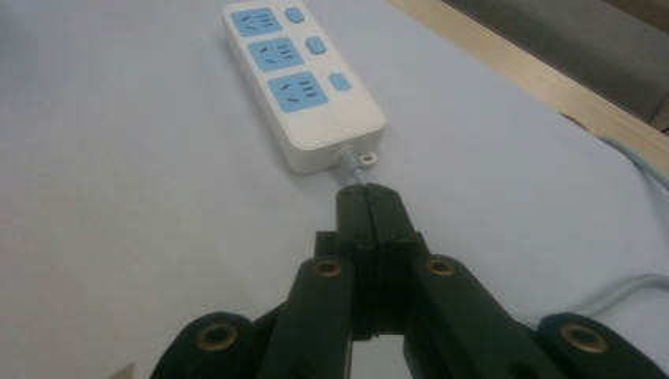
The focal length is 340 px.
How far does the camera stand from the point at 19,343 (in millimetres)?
167

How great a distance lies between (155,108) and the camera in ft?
0.831

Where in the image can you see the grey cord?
[352,161]

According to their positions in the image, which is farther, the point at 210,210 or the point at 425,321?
the point at 210,210

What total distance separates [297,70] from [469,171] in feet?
0.489

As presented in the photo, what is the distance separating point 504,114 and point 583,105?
4.93 inches

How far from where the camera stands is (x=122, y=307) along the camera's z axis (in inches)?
7.12

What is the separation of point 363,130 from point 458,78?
14.5 cm

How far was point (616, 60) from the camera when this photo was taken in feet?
4.155

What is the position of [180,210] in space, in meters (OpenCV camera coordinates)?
(-0.096, 0.013, 0.214)

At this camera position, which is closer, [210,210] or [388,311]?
[388,311]

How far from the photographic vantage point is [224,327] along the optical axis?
0.060 metres

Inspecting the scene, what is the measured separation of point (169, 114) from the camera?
25.2 centimetres

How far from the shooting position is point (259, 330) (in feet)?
0.209

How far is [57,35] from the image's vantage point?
11.05 inches

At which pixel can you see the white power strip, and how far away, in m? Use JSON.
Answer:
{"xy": [305, 87], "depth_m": 0.242}

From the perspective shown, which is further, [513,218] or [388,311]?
[513,218]

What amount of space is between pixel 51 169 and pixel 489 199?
29.6 centimetres

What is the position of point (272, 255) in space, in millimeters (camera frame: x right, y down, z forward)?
(-37, 39, 206)
